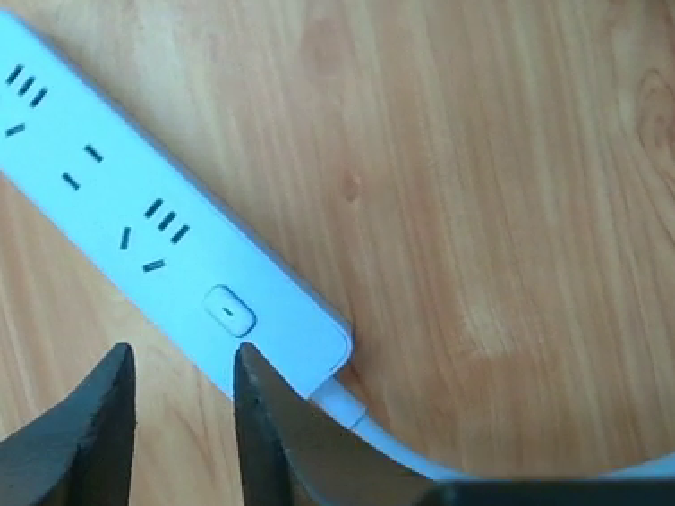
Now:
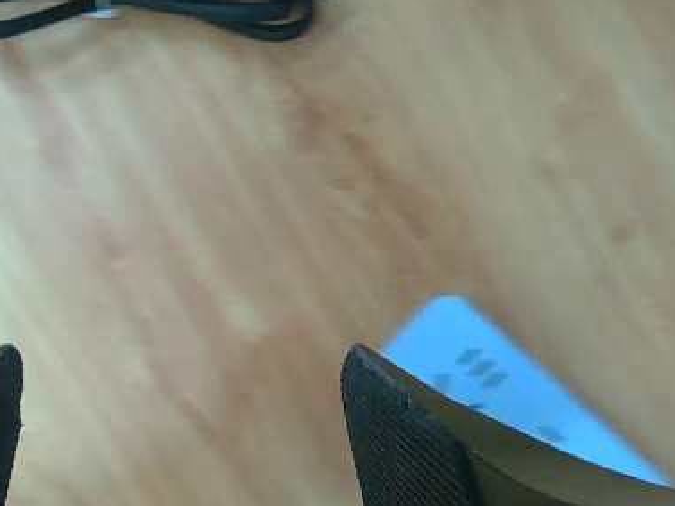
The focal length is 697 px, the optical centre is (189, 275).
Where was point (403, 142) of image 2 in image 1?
out of view
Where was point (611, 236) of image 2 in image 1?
out of view
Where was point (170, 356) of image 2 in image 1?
[375, 336]
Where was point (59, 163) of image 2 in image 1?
[323, 59]
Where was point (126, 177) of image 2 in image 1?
[400, 104]
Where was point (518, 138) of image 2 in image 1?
out of view
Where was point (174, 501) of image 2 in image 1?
hidden
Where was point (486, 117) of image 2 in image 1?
out of view
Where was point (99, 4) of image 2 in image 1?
out of view
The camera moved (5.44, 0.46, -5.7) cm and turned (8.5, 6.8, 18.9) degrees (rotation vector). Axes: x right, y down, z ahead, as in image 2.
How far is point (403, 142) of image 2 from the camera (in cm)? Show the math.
Same point in image 1: out of view, so can't triangulate
Depth: about 28.9 cm
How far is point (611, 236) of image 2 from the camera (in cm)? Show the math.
Same point in image 1: out of view, so can't triangulate
Depth: about 27.8 cm
